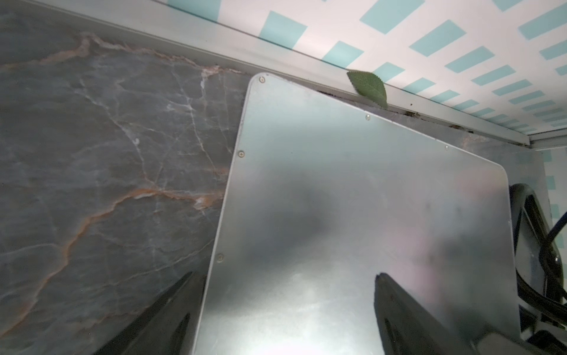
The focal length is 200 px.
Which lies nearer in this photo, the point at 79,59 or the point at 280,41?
the point at 79,59

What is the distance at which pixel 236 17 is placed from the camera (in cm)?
13.1

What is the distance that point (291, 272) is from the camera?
12.2 centimetres

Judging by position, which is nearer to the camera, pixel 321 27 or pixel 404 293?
pixel 404 293

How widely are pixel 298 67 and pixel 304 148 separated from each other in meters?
0.072

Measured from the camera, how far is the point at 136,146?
0.303ft

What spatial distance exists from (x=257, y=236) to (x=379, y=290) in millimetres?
66

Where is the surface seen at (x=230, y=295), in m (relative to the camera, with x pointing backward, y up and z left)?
(-0.105, -0.061, 0.029)

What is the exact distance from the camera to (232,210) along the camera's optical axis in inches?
4.29

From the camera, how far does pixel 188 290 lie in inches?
3.54

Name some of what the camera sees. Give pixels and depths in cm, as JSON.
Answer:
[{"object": "green leaf", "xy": [368, 87], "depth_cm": 20.2}, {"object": "face-down keypad", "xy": [368, 215], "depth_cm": 15.4}]

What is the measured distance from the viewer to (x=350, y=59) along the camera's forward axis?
0.605 feet

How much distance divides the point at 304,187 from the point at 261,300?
6.7 cm

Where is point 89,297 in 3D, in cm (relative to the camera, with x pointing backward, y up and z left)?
(-7.9, -4.7, 7.9)

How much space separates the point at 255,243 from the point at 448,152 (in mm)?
239

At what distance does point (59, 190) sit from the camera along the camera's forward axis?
79mm

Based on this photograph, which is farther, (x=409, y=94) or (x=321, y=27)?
(x=409, y=94)

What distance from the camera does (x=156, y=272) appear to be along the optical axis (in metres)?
0.090
